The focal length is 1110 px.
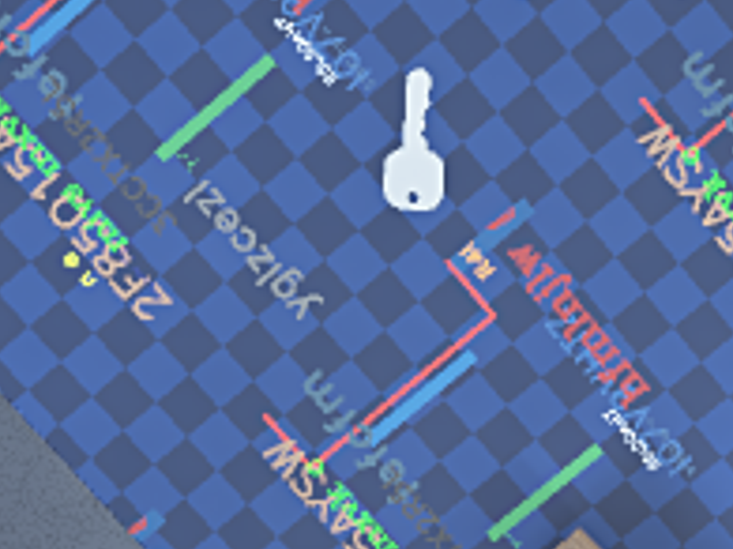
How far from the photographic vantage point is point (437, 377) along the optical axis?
0.424 meters

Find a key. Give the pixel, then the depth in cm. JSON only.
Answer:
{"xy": [415, 156], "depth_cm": 42.2}

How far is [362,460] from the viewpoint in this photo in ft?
1.419

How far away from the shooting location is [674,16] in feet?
1.311

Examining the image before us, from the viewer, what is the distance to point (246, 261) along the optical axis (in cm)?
44.2

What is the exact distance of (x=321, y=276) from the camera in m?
0.435

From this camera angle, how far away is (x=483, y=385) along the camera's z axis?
0.420m
